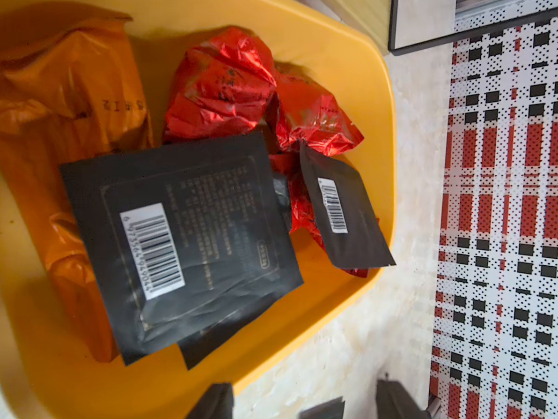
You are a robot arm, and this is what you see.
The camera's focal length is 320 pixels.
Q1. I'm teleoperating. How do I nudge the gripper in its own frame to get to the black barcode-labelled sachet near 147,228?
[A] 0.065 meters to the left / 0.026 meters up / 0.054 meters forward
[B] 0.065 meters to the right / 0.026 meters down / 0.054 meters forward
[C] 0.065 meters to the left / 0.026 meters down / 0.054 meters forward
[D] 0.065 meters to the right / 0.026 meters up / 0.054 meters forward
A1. A

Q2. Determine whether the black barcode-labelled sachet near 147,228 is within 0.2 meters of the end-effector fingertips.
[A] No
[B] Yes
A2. B

